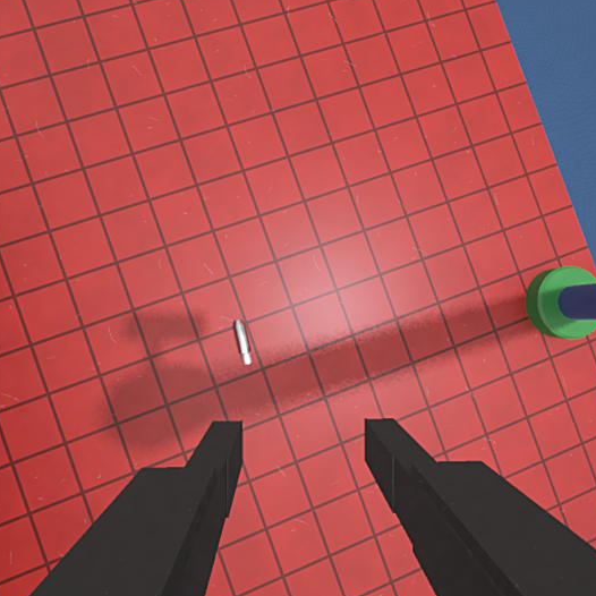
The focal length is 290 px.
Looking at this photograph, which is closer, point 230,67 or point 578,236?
point 230,67

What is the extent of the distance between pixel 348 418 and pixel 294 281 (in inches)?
6.93

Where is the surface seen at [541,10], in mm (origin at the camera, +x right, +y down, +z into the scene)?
(943, -1116, 1179)

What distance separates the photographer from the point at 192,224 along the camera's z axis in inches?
13.32

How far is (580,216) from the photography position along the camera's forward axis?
3.738 ft

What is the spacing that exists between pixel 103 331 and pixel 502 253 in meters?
0.493

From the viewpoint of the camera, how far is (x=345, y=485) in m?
0.337

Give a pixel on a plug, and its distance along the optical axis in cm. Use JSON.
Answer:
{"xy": [243, 341], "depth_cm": 32.2}

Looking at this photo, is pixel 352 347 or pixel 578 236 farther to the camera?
pixel 578 236

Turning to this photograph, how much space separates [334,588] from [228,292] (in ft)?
1.199

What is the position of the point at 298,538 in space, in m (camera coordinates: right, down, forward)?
(0.000, 0.279, 0.327)

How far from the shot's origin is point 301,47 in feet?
1.202

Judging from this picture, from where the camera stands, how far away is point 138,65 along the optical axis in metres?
0.344

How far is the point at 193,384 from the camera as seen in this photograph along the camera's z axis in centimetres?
32.7

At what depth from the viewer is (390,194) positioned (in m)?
0.366

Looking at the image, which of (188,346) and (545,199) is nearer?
(188,346)

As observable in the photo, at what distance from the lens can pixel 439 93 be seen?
0.381 metres

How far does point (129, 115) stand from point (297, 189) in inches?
8.43
